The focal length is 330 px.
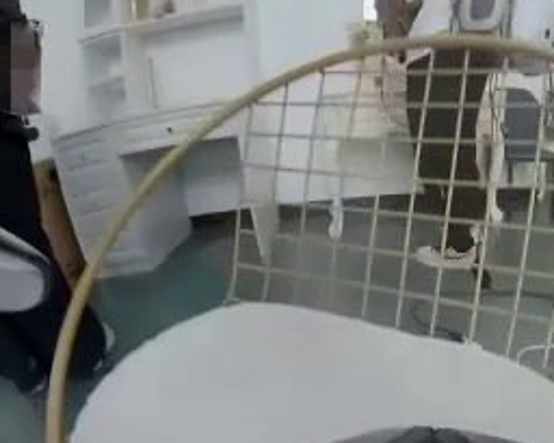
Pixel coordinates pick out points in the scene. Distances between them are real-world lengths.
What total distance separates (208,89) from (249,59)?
11.59 inches

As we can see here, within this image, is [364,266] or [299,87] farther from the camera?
[299,87]

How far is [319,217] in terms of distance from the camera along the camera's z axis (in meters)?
2.17

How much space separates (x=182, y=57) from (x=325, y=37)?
831mm

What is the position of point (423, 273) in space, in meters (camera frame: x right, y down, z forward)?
(0.584, 0.209, 1.254)

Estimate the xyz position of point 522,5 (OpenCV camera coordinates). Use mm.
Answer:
(582, -638, 663)

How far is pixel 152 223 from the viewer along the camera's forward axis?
194.7 cm

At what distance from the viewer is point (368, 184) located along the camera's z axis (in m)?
2.11

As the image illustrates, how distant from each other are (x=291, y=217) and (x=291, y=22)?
116.3cm

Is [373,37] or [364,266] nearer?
[364,266]

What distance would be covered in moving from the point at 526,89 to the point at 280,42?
1.54m

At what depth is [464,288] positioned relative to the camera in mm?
1150

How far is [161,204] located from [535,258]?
2032 mm

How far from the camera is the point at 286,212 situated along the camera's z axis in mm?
2235

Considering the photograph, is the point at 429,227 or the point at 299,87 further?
the point at 299,87

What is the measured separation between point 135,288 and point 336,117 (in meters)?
1.27

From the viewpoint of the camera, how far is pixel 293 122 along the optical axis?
6.683 ft

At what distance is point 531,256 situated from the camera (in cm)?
116.9

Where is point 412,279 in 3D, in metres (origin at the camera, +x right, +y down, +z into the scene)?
(0.525, 0.231, 1.232)

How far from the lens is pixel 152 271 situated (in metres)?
1.87

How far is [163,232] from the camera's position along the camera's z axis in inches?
80.16
